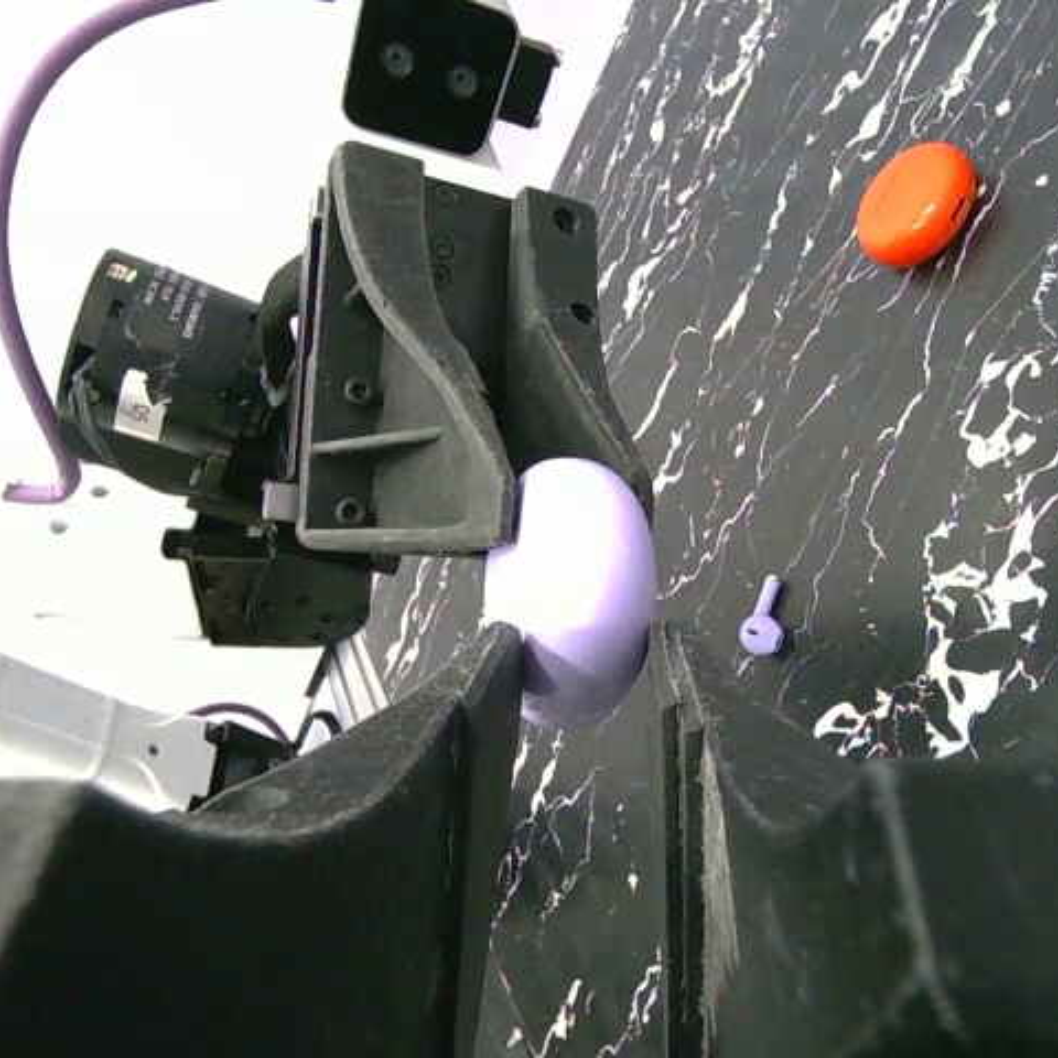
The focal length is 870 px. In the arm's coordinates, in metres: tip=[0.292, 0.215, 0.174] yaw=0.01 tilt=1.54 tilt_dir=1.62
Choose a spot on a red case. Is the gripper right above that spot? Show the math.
Red case: at (918, 203)
Spot straight below the gripper: (584, 634)
Offset right in the image ≈ 0.026 m
Offset up in the image ≈ 0.221 m
Image right, in the arm's axes = (cos(yaw), sin(yaw)) = (cos(0.01), sin(0.01)) = (1.000, 0.010)
Image up, in the arm's axes = (-sin(yaw), cos(yaw)) = (-0.010, 1.000)
Move = offset right · image right + offset up · image up = 0.026 · (1.000, 0.010) + 0.221 · (-0.010, 1.000) = (0.024, 0.221) m
Goal = tip + move = (0.292, 0.215) + (0.024, 0.221) = (0.316, 0.436) m
Length of the move = √(0.024² + 0.221²) = 0.222 m
Lined up (within 0.02 m)? 0.222 ≥ 0.02, so no
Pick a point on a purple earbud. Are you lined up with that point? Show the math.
Purple earbud: at (763, 622)
Spot straight below the gripper: (584, 634)
Offset right in the image ≈ -0.092 m, after correcting for the viewing angle (in raw pixels, the point is right of the landing spot)
Offset up in the image ≈ 0.099 m
Image right, in the arm's axes = (cos(yaw), sin(yaw)) = (cos(0.01), sin(0.01)) = (1.000, 0.010)
Image up, in the arm's axes = (-sin(yaw), cos(yaw)) = (-0.010, 1.000)
Move = offset right · image right + offset up · image up = -0.092 · (1.000, 0.010) + 0.099 · (-0.010, 1.000) = (-0.093, 0.098) m
Goal = tip + move = (0.292, 0.215) + (-0.093, 0.098) = (0.199, 0.313) m
Length of the move = √((-0.093)² + 0.098²) = 0.135 m
Lined up (within 0.02 m)? 0.135 ≥ 0.02, so no
